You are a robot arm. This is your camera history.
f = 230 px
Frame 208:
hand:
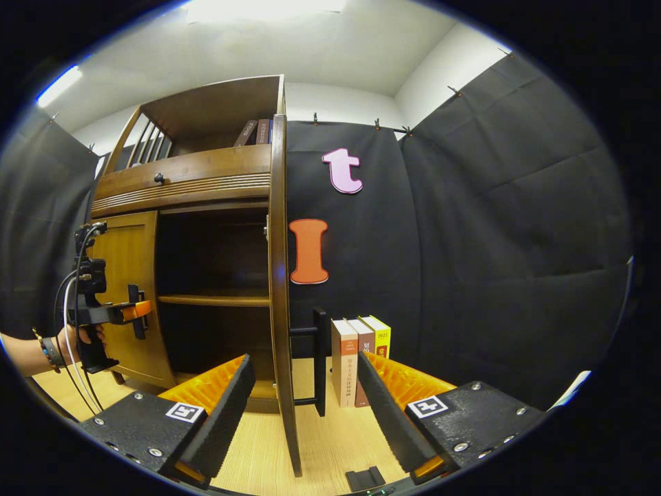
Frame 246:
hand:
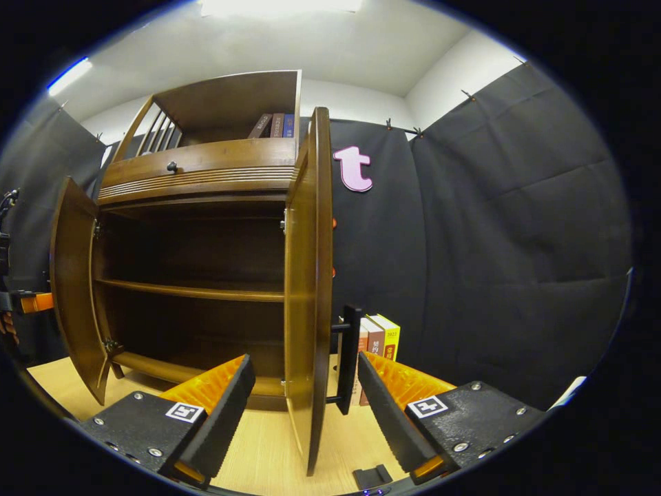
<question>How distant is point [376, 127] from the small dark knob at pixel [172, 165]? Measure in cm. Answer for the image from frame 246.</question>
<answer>I'd say 113.5 centimeters.</answer>
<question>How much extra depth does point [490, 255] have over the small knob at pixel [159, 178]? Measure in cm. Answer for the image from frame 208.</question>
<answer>30.5 centimeters farther.</answer>
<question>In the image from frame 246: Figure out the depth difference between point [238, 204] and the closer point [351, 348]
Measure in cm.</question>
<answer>Close to 27.5 centimeters.</answer>
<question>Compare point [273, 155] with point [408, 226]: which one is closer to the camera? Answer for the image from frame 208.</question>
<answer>Point [273, 155] is nearer the lens.</answer>
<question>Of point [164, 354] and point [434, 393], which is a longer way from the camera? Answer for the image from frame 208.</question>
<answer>Point [164, 354] is the more distant one.</answer>
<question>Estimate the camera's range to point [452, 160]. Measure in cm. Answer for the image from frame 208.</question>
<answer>Maybe 85.5 centimeters.</answer>
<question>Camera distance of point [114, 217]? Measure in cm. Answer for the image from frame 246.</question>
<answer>Around 42.1 centimeters.</answer>
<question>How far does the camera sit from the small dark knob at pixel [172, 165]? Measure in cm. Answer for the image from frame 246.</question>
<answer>Roughly 38.8 centimeters from the viewpoint.</answer>
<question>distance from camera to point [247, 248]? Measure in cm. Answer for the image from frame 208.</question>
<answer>Approximately 73.7 centimeters.</answer>
